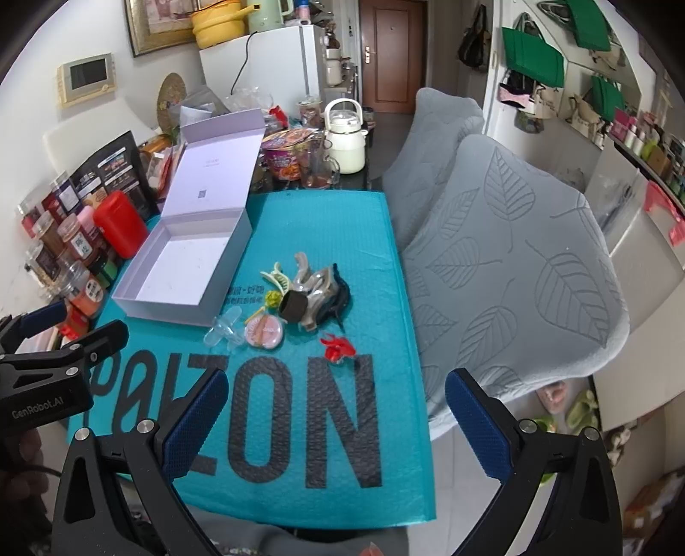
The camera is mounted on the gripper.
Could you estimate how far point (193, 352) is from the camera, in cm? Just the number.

34.9

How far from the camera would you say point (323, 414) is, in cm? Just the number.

29.4

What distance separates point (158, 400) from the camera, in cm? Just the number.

30.0

